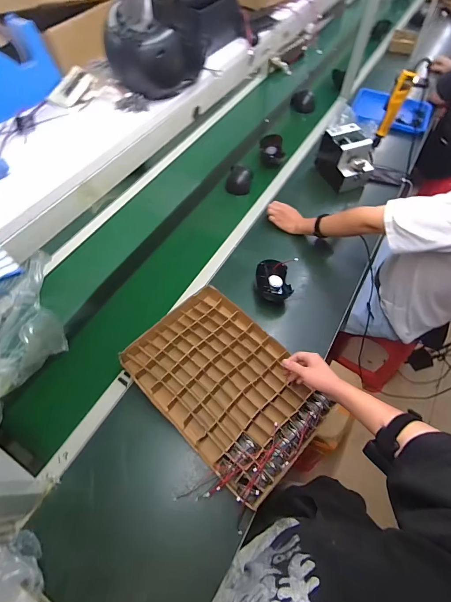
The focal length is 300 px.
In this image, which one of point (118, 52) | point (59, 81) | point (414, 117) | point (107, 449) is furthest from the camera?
point (414, 117)

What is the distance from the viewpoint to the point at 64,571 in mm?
587

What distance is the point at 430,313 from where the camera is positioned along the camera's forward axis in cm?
94.3

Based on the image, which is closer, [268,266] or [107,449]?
[107,449]

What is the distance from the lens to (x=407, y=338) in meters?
1.02

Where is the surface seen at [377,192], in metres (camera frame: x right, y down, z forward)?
(0.622, -0.443, 1.230)

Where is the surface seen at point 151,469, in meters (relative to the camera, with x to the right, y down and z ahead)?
(-0.185, 0.419, 0.751)

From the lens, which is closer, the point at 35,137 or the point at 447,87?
the point at 35,137

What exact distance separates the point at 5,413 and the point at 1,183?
633 mm

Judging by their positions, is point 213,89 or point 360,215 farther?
point 360,215

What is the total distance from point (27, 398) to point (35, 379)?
5.1 centimetres

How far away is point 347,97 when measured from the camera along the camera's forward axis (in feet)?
4.96

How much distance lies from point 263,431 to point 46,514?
0.49 meters

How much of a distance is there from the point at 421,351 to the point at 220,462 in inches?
40.36

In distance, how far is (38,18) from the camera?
45.8 cm

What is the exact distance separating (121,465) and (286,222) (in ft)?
2.77

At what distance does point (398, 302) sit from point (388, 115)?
23.59 inches

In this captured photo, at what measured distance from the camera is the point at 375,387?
1.42 meters

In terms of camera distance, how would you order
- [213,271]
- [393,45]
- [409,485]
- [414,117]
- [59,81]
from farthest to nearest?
[393,45] → [414,117] → [213,271] → [59,81] → [409,485]

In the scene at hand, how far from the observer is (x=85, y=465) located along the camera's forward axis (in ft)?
2.23

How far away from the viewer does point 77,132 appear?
46.7cm

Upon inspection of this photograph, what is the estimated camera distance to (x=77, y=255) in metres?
1.02

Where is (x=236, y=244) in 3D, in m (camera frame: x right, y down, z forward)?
(0.038, -0.191, 1.011)
